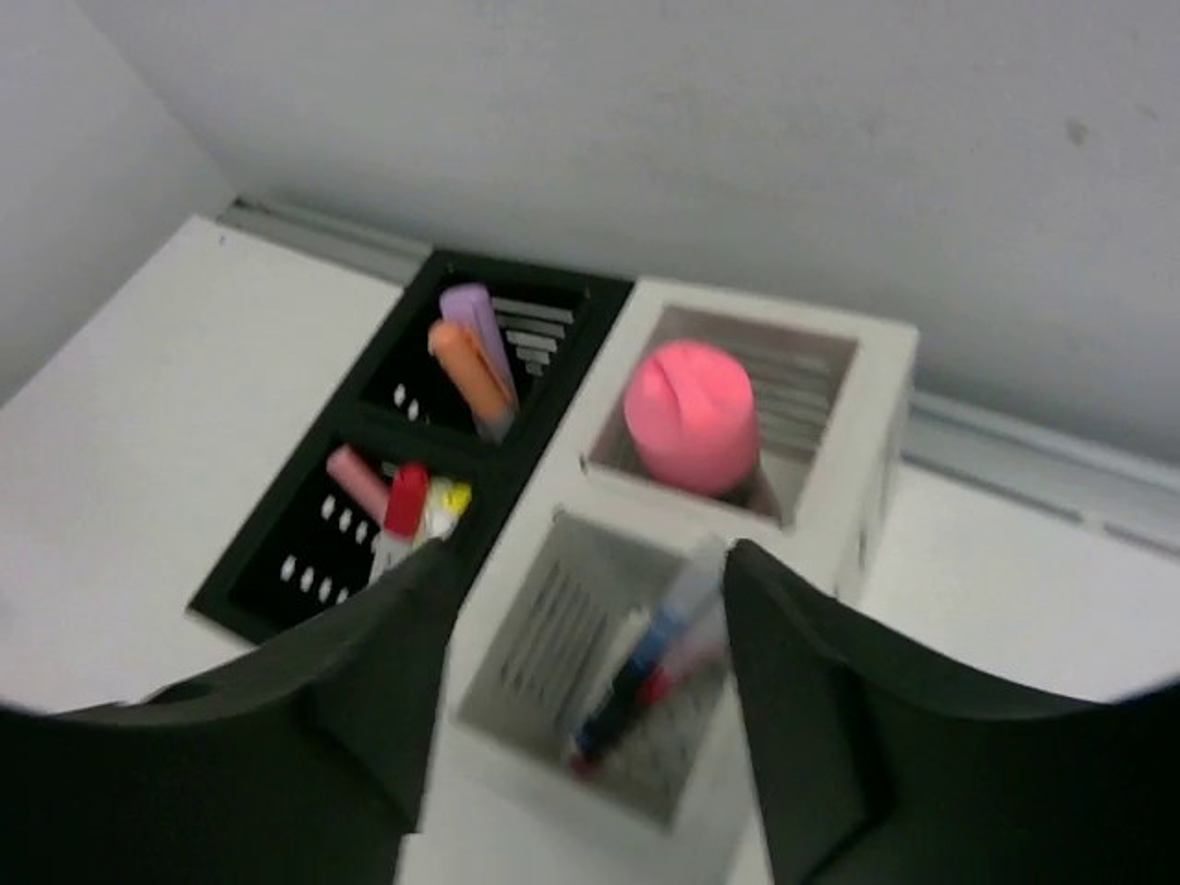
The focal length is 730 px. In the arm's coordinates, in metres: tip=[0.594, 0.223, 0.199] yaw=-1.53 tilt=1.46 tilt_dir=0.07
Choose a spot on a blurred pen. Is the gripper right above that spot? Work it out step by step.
Blurred pen: at (648, 670)
Going straight down, the gripper lands at: (726, 757)
Offset right in the image ≈ -0.012 m
Offset up in the image ≈ 0.010 m
Image right, in the arm's axes = (cos(yaw), sin(yaw)) = (cos(-1.53), sin(-1.53)) = (0.041, -0.999)
Image up, in the arm's axes = (-sin(yaw), cos(yaw)) = (0.999, 0.041)
Move = offset right × image right + offset up × image up = -0.012 × (0.041, -0.999) + 0.010 × (0.999, 0.041) = (0.009, 0.012) m
New position = tip + move = (0.594, 0.223) + (0.009, 0.012) = (0.603, 0.235) m
Length of the move = √(0.009² + 0.012²) = 0.015 m
Lined up (within 0.02 m)? 0.015 < 0.02, so yes
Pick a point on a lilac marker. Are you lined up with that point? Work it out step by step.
Lilac marker: at (469, 310)
Going straight down, the gripper lands at: (726, 757)
Offset right in the image ≈ -0.076 m
Offset up in the image ≈ 0.161 m
Image right, in the arm's axes = (cos(yaw), sin(yaw)) = (cos(-1.53), sin(-1.53)) = (0.041, -0.999)
Image up, in the arm's axes = (-sin(yaw), cos(yaw)) = (0.999, 0.041)
Move = offset right × image right + offset up × image up = -0.076 × (0.041, -0.999) + 0.161 × (0.999, 0.041) = (0.158, 0.083) m
New position = tip + move = (0.594, 0.223) + (0.158, 0.083) = (0.752, 0.306) m
Length of the move = √(0.158² + 0.083²) = 0.178 m
Lined up (within 0.02 m)? 0.178 ≥ 0.02, so no
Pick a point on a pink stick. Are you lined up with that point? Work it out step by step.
Pink stick: at (360, 480)
Going straight down, the gripper lands at: (726, 757)
Offset right in the image ≈ -0.121 m
Offset up in the image ≈ 0.090 m
Image right, in the arm's axes = (cos(yaw), sin(yaw)) = (cos(-1.53), sin(-1.53)) = (0.041, -0.999)
Image up, in the arm's axes = (-sin(yaw), cos(yaw)) = (0.999, 0.041)
Move = offset right × image right + offset up × image up = -0.121 × (0.041, -0.999) + 0.090 × (0.999, 0.041) = (0.085, 0.125) m
New position = tip + move = (0.594, 0.223) + (0.085, 0.125) = (0.679, 0.348) m
Length of the move = √(0.085² + 0.125²) = 0.151 m
Lined up (within 0.02 m)? 0.151 ≥ 0.02, so no
